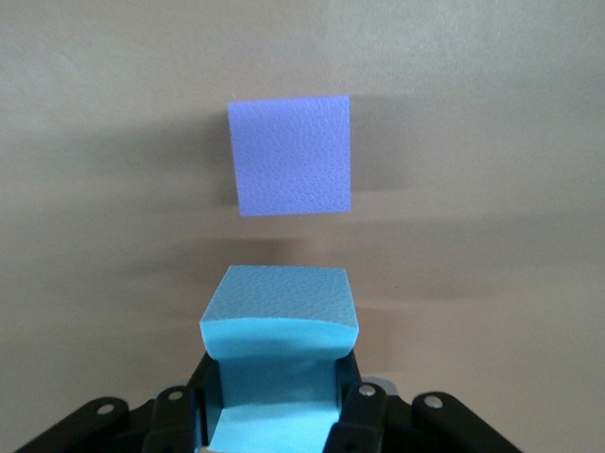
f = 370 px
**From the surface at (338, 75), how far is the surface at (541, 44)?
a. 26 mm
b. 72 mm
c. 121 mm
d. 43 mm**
c

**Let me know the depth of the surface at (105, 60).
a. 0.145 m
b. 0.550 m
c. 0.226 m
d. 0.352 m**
c

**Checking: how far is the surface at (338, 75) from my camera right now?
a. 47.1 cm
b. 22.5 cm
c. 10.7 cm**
b

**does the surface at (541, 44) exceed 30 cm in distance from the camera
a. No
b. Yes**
a

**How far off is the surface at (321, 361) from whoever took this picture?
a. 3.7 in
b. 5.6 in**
b

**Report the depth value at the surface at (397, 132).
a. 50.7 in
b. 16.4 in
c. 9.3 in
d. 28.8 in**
c

